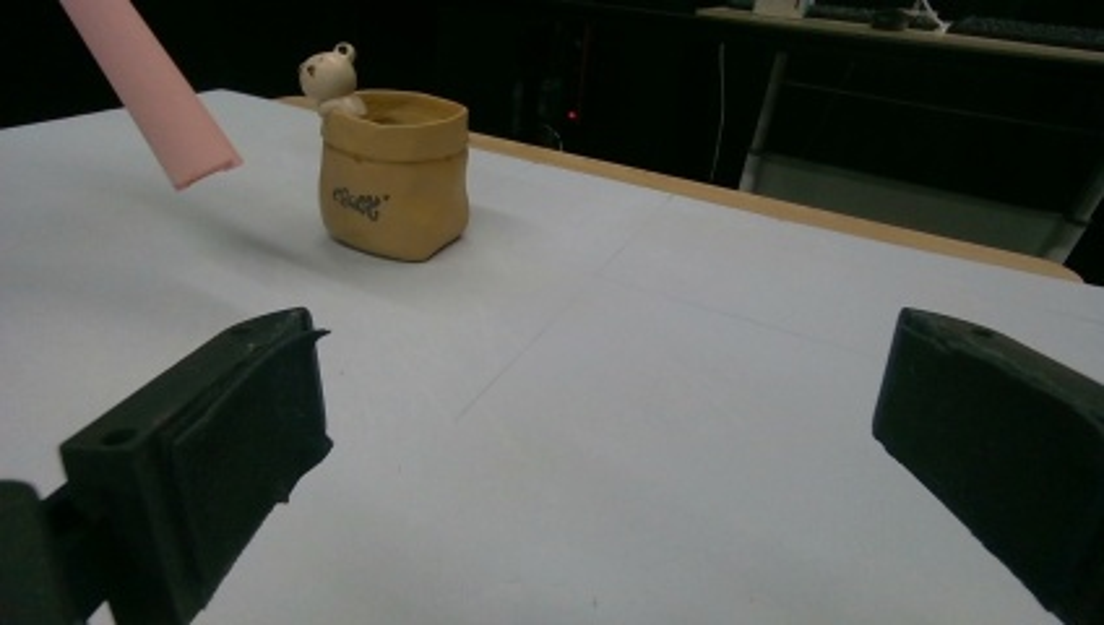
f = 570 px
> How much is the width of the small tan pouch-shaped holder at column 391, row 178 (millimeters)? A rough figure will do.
77 mm or so.
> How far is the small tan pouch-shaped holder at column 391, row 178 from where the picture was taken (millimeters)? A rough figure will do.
It's about 289 mm away.
